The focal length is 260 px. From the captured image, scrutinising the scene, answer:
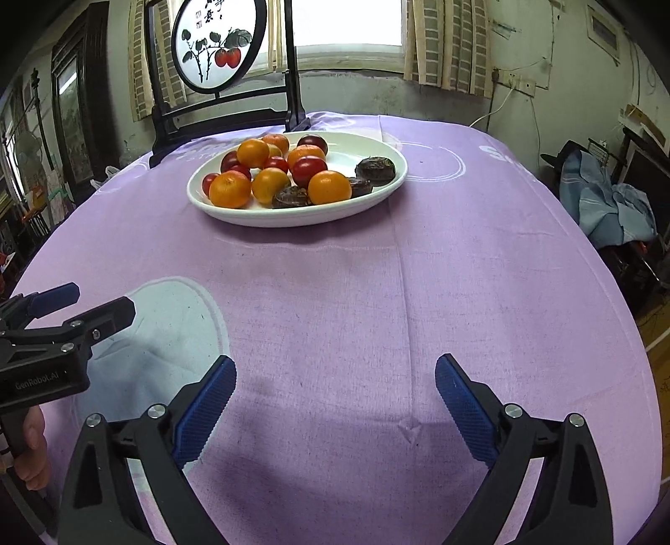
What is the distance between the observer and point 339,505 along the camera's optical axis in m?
0.087

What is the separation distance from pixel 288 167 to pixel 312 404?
25.1cm

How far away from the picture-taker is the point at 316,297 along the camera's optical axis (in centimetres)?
17.5

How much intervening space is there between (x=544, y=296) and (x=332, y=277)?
0.174 meters

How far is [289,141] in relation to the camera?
1.144 feet

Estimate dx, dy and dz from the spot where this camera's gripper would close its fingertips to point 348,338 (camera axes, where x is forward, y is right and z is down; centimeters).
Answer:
(2.4, 0.6, -0.5)

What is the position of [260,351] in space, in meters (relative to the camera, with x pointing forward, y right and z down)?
(0.147, -0.046, 0.039)

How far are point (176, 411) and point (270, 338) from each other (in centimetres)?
8.9

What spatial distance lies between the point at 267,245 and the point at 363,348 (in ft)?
0.400

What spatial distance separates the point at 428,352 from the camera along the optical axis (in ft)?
0.465

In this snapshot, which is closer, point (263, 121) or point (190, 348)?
point (190, 348)

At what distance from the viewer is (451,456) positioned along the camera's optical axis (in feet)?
0.324

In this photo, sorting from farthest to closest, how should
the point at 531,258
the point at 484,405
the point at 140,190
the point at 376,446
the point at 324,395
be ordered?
the point at 140,190
the point at 531,258
the point at 324,395
the point at 376,446
the point at 484,405

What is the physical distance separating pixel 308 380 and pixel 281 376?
1.6 centimetres

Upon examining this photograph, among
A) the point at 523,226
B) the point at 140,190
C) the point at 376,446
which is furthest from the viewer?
the point at 140,190

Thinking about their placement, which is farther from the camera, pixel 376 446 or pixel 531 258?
pixel 531 258

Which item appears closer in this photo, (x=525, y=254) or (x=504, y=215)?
(x=525, y=254)

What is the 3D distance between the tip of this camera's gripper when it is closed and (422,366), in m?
0.049

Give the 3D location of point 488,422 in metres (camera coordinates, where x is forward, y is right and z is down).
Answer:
(0.061, 0.046, 0.042)

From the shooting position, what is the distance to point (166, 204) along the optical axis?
0.920 ft

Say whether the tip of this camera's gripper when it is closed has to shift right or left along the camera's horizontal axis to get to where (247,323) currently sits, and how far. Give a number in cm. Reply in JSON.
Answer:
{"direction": "left", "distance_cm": 5.9}

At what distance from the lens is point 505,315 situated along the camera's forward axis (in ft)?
0.497

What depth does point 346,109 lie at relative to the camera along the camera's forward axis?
2.979 ft

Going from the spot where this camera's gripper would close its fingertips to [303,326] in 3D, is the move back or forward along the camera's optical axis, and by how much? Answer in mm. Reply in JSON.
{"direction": "forward", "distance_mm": 30}

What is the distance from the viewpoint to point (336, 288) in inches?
7.08

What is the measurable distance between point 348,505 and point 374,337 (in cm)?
9.7

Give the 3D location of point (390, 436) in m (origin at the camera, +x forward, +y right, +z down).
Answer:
(0.111, 0.027, 0.075)
